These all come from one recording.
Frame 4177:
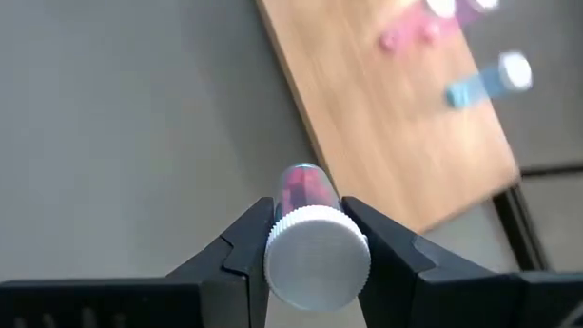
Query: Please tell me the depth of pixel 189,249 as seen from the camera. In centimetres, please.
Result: roughly 24.2 centimetres
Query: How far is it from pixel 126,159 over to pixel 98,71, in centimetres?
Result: roughly 7.4 centimetres
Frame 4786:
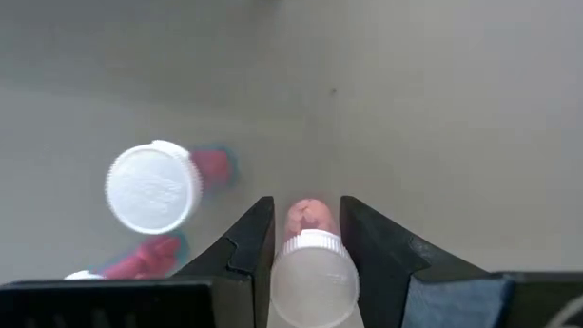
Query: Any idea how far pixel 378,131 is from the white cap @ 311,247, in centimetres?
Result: roughly 8.2 centimetres
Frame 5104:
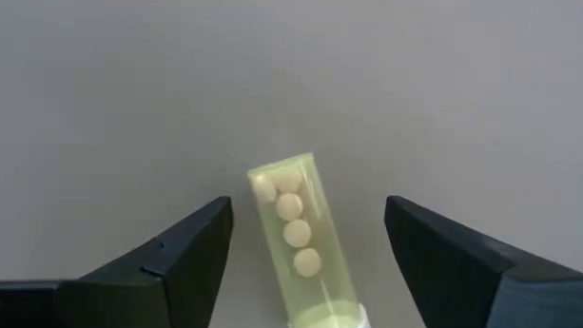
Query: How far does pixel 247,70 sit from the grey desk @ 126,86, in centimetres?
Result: roughly 4.5 centimetres
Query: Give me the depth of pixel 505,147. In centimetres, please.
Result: roughly 12.9 centimetres
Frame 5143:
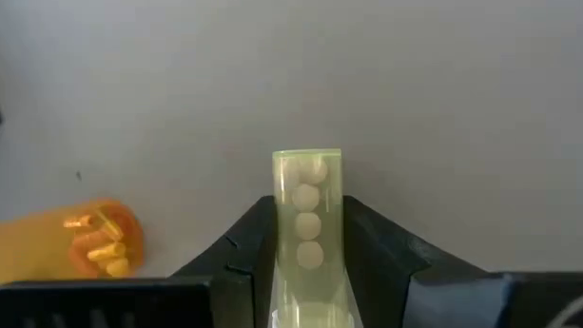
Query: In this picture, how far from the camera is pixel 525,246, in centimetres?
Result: roughly 10.5 centimetres
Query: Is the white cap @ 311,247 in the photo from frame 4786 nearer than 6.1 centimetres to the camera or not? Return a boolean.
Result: false
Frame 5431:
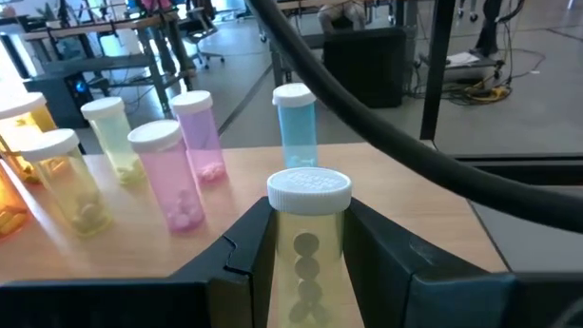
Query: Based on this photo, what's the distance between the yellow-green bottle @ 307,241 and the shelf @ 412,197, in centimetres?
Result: roughly 11.6 centimetres
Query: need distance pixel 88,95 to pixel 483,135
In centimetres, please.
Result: roughly 328.1 centimetres
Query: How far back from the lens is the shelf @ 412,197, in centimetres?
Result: roughly 18.9 centimetres
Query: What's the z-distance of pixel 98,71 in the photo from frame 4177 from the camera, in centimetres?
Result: roughly 23.9 centimetres
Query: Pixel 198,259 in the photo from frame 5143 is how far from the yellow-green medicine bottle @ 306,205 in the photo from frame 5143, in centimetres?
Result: roughly 4.1 centimetres
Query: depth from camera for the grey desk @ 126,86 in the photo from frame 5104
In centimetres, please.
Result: roughly 11.1 centimetres
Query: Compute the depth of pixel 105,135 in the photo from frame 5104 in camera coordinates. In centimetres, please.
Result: roughly 11.1 centimetres
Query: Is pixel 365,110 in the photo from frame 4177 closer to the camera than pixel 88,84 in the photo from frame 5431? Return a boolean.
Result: true
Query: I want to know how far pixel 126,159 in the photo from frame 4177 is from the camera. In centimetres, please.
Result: roughly 23.7 centimetres
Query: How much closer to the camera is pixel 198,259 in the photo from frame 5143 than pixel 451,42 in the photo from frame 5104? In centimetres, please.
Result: 6.1 centimetres
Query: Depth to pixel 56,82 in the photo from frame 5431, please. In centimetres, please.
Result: roughly 246.2 centimetres
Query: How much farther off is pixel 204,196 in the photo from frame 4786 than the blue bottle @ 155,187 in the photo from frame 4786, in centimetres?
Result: roughly 6.5 centimetres
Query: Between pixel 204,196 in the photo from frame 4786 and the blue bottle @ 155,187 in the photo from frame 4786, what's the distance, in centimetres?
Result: roughly 6.6 centimetres
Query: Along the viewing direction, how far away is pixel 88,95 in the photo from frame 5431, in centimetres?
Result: roughly 285.3 centimetres
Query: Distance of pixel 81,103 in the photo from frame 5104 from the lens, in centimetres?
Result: roughly 10.9 centimetres
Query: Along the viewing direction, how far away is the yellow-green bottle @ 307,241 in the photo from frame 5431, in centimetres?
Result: roughly 9.6 centimetres
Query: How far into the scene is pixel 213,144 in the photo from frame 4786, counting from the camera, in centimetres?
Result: roughly 15.3 centimetres
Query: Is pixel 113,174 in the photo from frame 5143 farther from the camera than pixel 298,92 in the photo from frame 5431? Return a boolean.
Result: false
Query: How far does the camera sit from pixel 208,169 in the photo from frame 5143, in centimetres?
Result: roughly 13.3 centimetres
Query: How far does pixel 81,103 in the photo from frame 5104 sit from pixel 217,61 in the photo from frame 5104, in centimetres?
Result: roughly 5.1 centimetres
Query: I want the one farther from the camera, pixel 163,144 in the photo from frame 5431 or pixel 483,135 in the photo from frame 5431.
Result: pixel 483,135 in the photo from frame 5431
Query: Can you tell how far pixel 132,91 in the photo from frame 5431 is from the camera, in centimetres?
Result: roughly 331.9 centimetres
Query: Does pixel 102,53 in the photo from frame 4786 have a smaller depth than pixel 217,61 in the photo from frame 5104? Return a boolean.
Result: false
